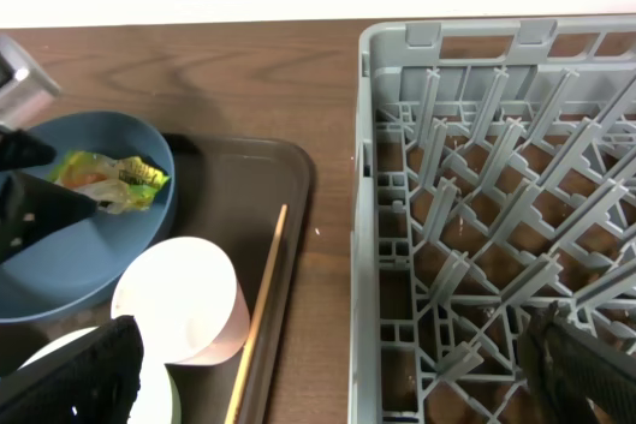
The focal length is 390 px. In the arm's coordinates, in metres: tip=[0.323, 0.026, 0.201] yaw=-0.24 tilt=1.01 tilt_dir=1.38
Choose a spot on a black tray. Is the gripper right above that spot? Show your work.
Black tray: at (241, 175)
Going straight down, the gripper lands at: (346, 410)
Gap right in the image ≈ -0.100 m
Gap up in the image ≈ 0.209 m
Image right, in the arm's axes = (cos(yaw), sin(yaw)) = (cos(-0.24), sin(-0.24)) = (0.971, -0.238)
Image up, in the arm's axes = (-sin(yaw), cos(yaw)) = (0.238, 0.971)
Move = gap right × image right + gap up × image up = -0.100 × (0.971, -0.238) + 0.209 × (0.238, 0.971) = (-0.047, 0.227) m
Goal = tip + move = (0.323, 0.026) + (-0.047, 0.227) = (0.276, 0.253) m
Distance to move = √((-0.047)² + 0.227²) = 0.232 m
Lined up (within 0.02 m)? 0.232 ≥ 0.02, so no
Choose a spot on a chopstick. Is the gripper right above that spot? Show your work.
Chopstick: at (244, 370)
Going straight down, the gripper lands at: (346, 410)
Gap right in the image ≈ -0.076 m
Gap up in the image ≈ 0.031 m
Image right, in the arm's axes = (cos(yaw), sin(yaw)) = (cos(-0.24), sin(-0.24)) = (0.971, -0.238)
Image up, in the arm's axes = (-sin(yaw), cos(yaw)) = (0.238, 0.971)
Move = gap right × image right + gap up × image up = -0.076 × (0.971, -0.238) + 0.031 × (0.238, 0.971) = (-0.066, 0.048) m
Goal = tip + move = (0.323, 0.026) + (-0.066, 0.048) = (0.257, 0.074) m
Distance to move = √((-0.066)² + 0.048²) = 0.082 m
Lined up (within 0.02 m)? 0.082 ≥ 0.02, so no
